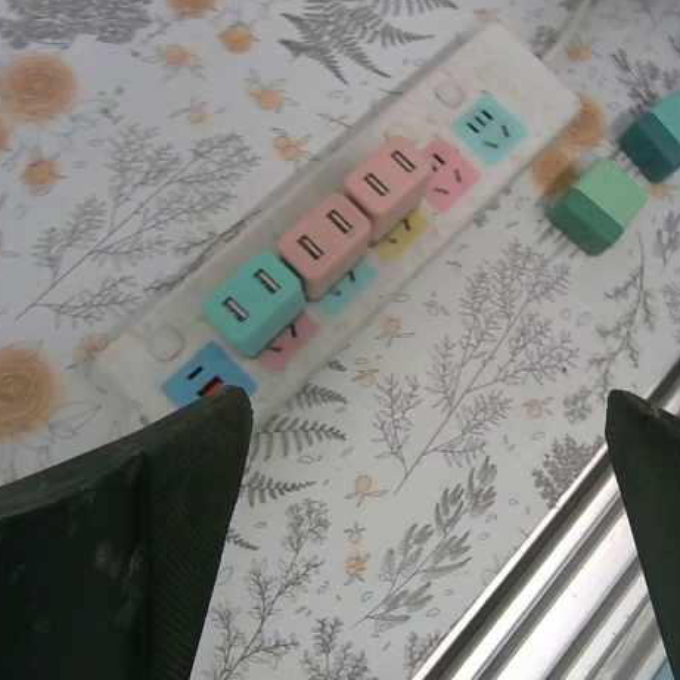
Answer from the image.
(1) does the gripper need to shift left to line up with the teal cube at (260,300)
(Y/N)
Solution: Y.
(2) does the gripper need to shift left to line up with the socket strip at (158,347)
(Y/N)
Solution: Y.
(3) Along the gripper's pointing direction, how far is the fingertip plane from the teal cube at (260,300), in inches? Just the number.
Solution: 3.4
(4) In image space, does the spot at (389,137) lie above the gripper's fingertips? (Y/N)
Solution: Y.
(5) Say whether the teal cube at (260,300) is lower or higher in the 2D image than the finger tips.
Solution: Higher.
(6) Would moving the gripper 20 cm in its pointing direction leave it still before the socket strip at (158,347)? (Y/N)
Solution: N.
